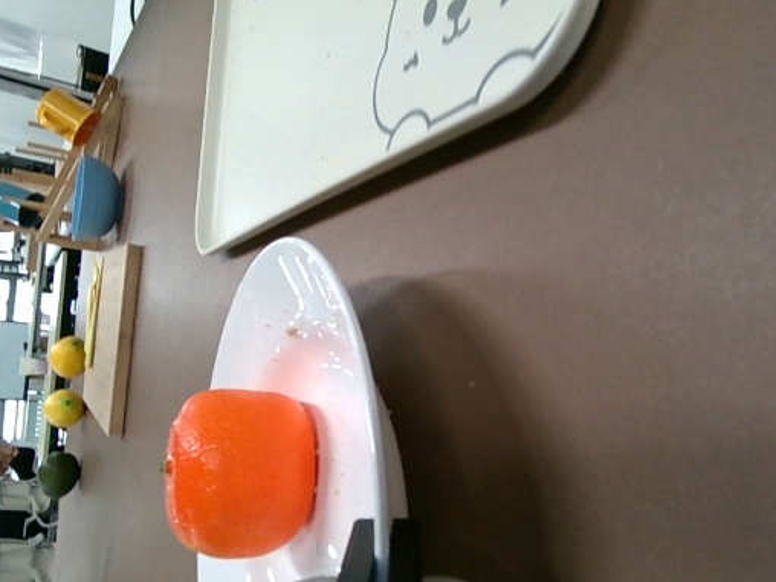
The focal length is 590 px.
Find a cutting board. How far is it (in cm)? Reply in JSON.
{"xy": [118, 263], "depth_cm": 77.0}
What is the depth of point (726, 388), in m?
0.12
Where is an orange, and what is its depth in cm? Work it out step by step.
Pixel: (240, 468)
Edge pixels: (240, 390), (240, 556)
Size in the image = 556 − 390 = 166 px
Real size ≈ 6.7 cm
Depth = focal length × real size / size in the image = 590 × 6.7 / 166 = 23.8 cm
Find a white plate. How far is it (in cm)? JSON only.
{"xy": [292, 339], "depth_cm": 26.7}
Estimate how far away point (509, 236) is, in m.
0.18
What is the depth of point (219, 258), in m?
0.44
